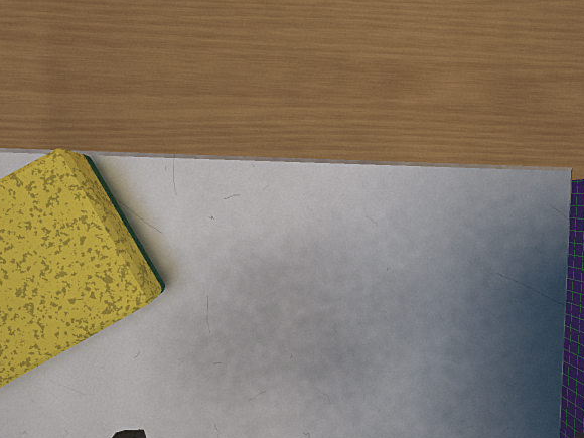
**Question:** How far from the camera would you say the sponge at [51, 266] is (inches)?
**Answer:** 6.6 in.

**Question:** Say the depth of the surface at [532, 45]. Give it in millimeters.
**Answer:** 821 mm.

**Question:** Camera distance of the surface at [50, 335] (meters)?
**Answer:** 0.169 m.

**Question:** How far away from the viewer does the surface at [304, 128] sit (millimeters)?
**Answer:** 798 mm.

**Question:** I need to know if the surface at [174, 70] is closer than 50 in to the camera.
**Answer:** Yes.

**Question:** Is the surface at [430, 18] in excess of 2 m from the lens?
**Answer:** No.

